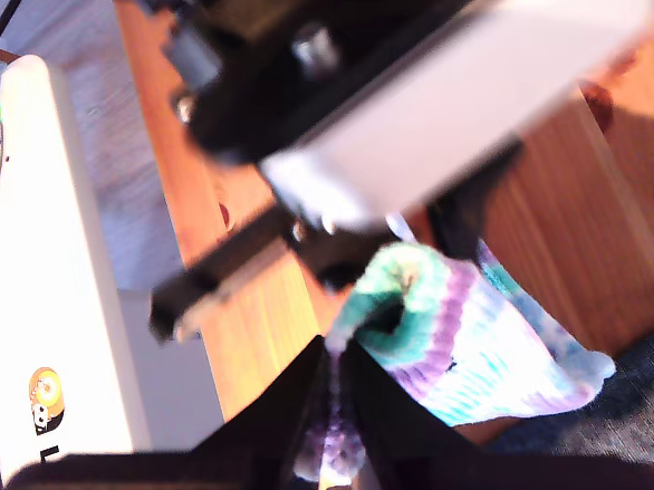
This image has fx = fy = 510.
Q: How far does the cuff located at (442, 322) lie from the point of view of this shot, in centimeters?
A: 12.0 cm.
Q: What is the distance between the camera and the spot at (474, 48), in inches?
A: Somewhere near 2.6 in.
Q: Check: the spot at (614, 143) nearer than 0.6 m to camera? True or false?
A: true
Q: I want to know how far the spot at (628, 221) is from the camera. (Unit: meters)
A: 0.258 m.
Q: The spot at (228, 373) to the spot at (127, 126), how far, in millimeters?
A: 1167 mm
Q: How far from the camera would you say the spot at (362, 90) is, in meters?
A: Looks like 0.069 m.
